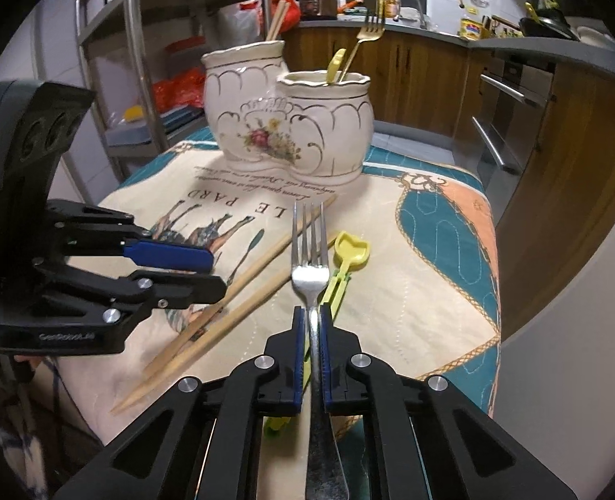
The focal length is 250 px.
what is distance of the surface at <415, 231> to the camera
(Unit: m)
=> 0.181 m.
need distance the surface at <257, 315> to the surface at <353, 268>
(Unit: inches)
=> 2.7 in.
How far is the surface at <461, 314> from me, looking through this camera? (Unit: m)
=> 0.130 m.
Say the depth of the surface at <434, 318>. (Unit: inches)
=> 5.1 in.
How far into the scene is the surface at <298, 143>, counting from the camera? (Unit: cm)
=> 19.1 cm.
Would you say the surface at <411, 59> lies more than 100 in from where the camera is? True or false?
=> False.
